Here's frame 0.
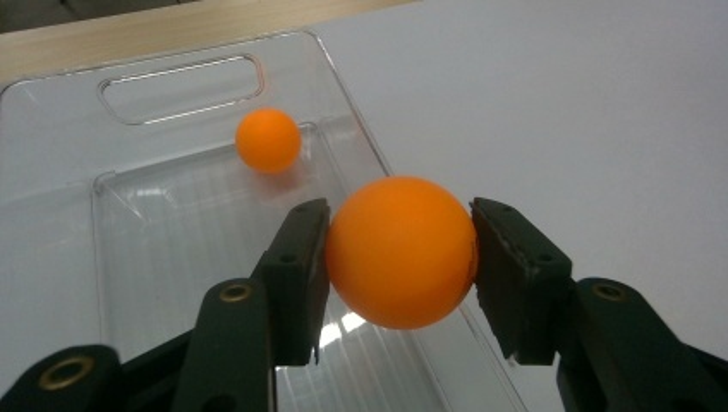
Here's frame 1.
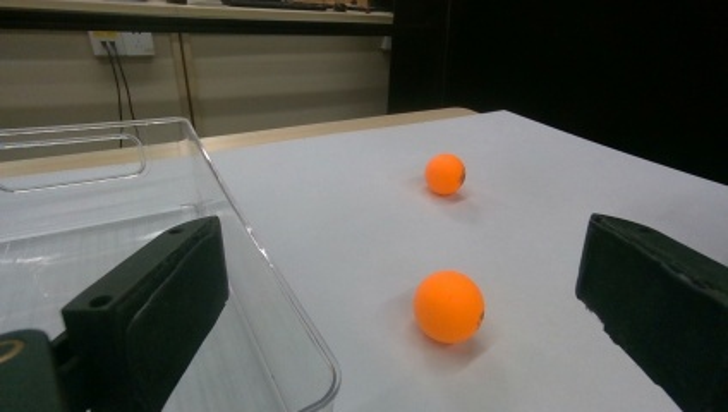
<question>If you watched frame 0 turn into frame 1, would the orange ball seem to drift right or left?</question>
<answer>right</answer>
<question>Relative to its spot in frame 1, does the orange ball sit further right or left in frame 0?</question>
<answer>left</answer>
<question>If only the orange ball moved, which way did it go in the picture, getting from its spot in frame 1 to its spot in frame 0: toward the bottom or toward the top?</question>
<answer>toward the top</answer>
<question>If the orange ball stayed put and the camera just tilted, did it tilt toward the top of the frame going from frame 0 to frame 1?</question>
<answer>yes</answer>
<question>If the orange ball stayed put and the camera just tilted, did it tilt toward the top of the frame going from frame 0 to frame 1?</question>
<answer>yes</answer>
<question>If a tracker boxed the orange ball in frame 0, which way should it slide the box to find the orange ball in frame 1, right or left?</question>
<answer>right</answer>
